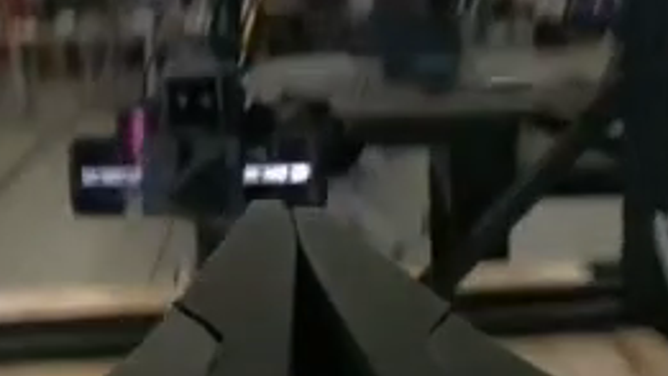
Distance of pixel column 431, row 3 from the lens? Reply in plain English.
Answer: The range from the camera to pixel column 431, row 3 is 115.1 cm.
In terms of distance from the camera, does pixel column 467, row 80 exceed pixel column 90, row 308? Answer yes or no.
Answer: Yes
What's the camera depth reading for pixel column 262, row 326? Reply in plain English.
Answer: Pixel column 262, row 326 has a depth from the camera of 7.4 cm.
